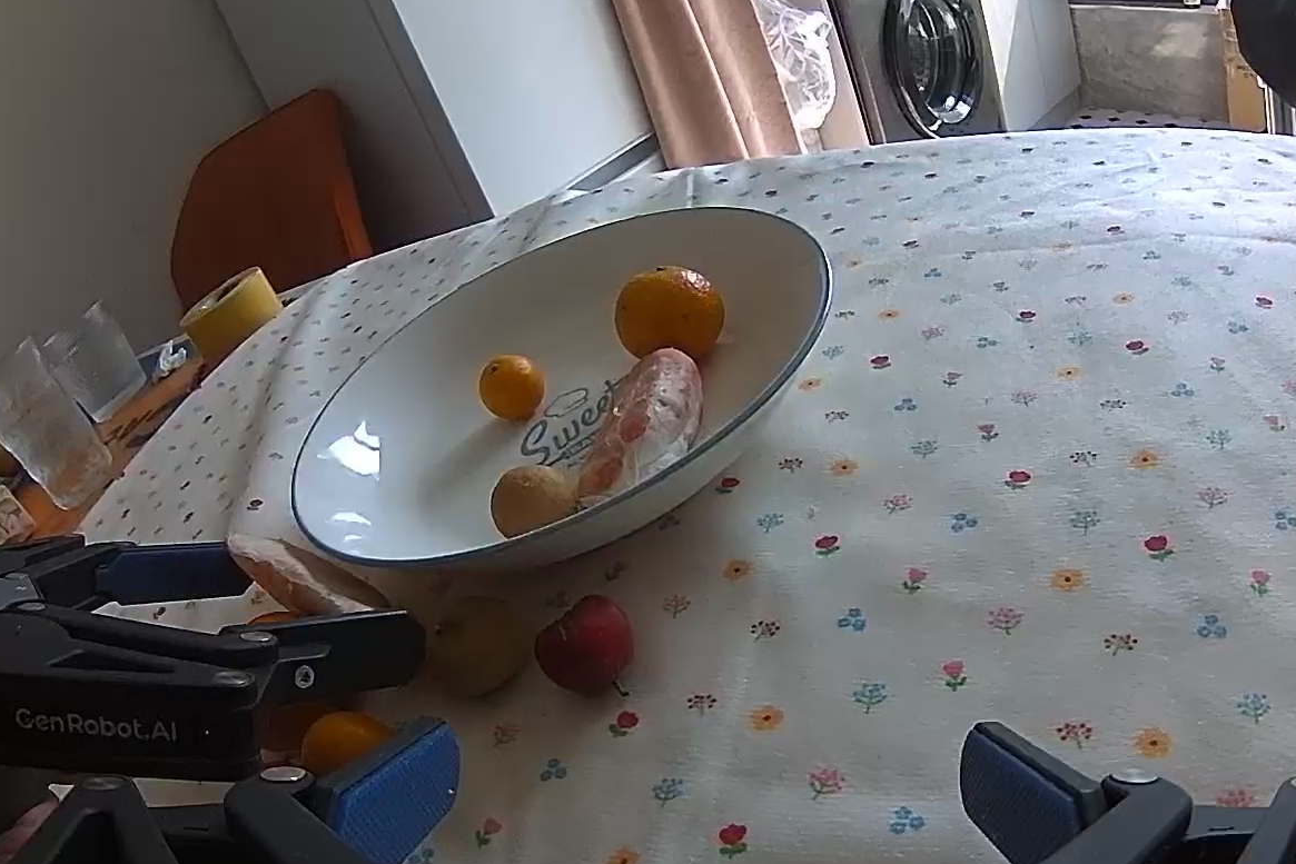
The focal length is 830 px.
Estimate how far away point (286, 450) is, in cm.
37.2
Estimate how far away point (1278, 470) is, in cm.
18.7
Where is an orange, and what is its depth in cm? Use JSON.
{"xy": [666, 307], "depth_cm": 28.7}
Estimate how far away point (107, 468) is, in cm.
51.3
